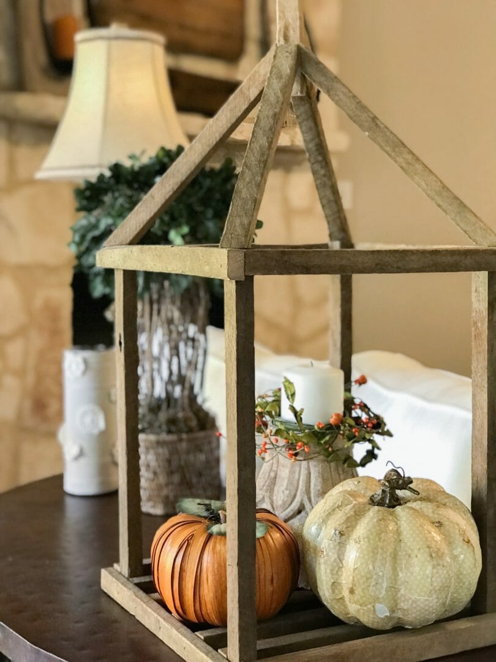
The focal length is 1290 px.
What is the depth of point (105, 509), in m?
2.075
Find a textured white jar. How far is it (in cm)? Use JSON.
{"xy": [89, 421], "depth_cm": 215.3}
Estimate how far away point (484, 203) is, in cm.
188.3
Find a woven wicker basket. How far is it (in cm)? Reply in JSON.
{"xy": [177, 469], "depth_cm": 205.0}
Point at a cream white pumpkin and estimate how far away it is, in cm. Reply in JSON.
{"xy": [391, 554], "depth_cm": 147.9}
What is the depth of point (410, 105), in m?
2.103
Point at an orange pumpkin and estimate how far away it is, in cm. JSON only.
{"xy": [207, 566], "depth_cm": 153.3}
